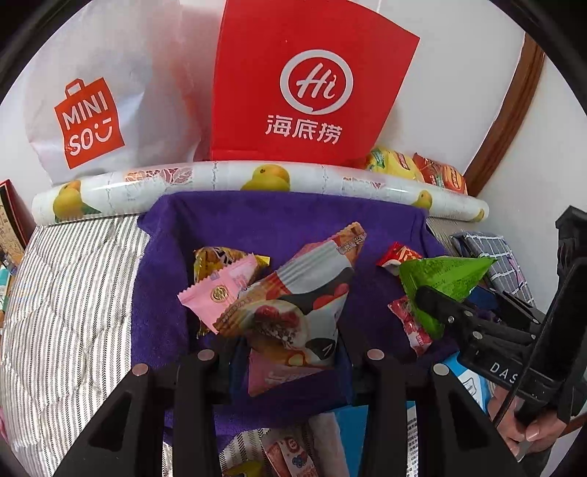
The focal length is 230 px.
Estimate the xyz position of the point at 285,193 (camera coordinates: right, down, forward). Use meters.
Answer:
(-0.004, -0.067, 0.240)

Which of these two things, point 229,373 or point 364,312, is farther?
point 364,312

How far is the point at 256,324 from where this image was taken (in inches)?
3.36

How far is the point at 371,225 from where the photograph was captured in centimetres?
27.9

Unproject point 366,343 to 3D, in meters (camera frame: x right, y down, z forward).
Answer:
(0.032, 0.037, 0.083)

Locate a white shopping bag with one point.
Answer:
[92,110]

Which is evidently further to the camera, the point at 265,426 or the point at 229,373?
the point at 265,426

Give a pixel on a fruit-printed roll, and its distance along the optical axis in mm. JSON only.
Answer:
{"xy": [257, 176], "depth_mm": 224}

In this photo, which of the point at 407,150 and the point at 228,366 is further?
the point at 407,150

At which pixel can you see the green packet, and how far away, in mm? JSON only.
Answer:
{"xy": [444, 279], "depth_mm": 146}

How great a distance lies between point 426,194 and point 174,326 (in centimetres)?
37.1

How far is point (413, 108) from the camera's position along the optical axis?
13.26 inches

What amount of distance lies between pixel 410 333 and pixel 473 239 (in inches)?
10.02

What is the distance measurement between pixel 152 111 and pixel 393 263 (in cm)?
31.1

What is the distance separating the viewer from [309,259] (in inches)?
3.44

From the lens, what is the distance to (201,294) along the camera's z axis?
12.6 cm

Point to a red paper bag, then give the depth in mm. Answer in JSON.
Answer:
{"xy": [312, 84], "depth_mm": 197}

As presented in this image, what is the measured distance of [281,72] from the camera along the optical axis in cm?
18.1

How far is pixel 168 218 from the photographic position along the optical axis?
0.590 ft

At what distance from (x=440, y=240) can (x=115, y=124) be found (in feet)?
1.609

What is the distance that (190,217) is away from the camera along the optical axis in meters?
0.213
